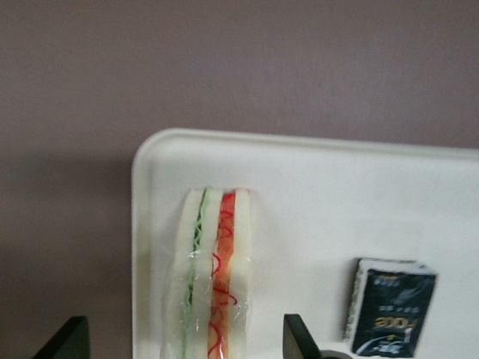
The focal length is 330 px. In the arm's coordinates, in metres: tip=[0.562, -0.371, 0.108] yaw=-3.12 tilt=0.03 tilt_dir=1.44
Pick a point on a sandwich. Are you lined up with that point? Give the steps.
Sandwich: at (209, 296)
Going straight down, the gripper lands at: (209, 280)
Error right in the picture: about 0.000 m
Error up in the picture: about -0.008 m
Picture right, in the arm's axes = (cos(yaw), sin(yaw)) = (cos(-3.12), sin(-3.12)) = (-1.000, -0.022)
Picture up, in the arm's axes = (-sin(yaw), cos(yaw)) = (0.022, -1.000)
Move = error right * picture right + error up * picture up = 0.000 * (-1.000, -0.022) + (-0.008) * (0.022, -1.000) = (0.000, 0.008) m
New position = tip + move = (0.562, -0.371) + (0.000, 0.008) = (0.562, -0.363) m
Length of the move = sqrt(0.000^2 + 0.008^2) = 0.008 m
Lined up (within 0.02 m)? 0.008 < 0.02, so yes
